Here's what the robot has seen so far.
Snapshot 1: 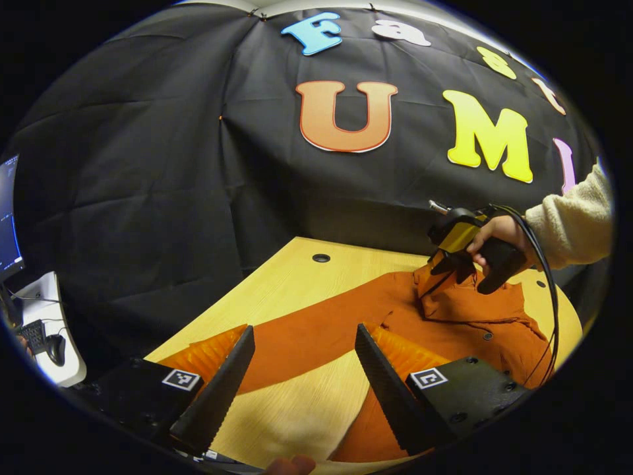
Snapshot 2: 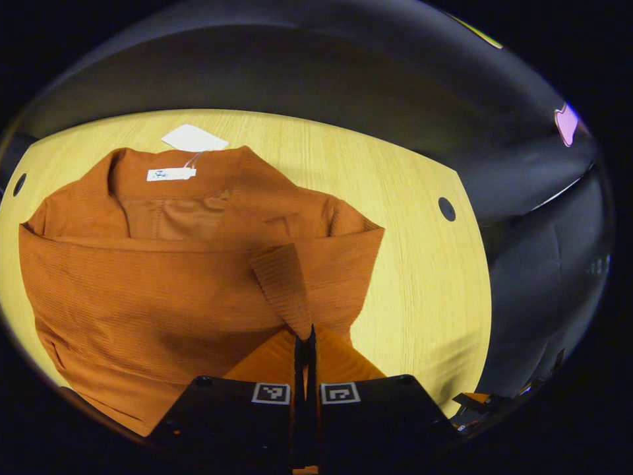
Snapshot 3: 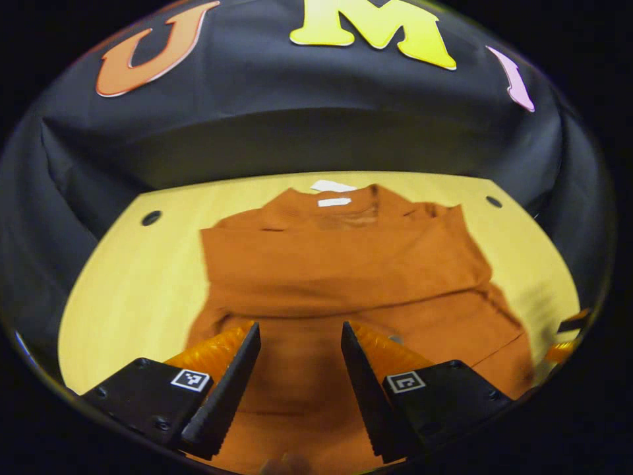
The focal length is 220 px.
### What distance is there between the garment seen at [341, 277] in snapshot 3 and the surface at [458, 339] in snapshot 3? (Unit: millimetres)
~187 mm

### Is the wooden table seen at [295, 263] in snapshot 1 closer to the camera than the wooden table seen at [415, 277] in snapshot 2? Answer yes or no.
No

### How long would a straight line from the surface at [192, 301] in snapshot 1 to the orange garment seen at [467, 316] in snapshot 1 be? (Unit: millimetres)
~848 mm

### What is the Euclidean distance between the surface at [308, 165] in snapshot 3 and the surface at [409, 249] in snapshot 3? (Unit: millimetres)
~304 mm

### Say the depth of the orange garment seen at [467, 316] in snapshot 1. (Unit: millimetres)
~329 mm

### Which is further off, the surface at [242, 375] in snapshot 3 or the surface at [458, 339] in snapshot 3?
The surface at [458, 339] in snapshot 3

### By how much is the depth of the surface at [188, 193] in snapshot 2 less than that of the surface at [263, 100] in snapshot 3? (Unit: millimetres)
90 mm

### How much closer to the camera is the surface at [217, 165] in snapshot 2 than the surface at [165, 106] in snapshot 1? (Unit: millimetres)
184 mm

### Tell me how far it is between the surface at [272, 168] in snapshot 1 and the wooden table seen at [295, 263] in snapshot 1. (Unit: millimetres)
~352 mm

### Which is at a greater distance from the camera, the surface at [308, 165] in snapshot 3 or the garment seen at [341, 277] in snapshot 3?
The surface at [308, 165] in snapshot 3

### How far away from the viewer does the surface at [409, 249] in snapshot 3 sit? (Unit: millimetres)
~275 mm

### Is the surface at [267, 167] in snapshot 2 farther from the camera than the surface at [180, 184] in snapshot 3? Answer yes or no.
No

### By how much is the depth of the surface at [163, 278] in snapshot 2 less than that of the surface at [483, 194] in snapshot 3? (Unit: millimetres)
289 mm

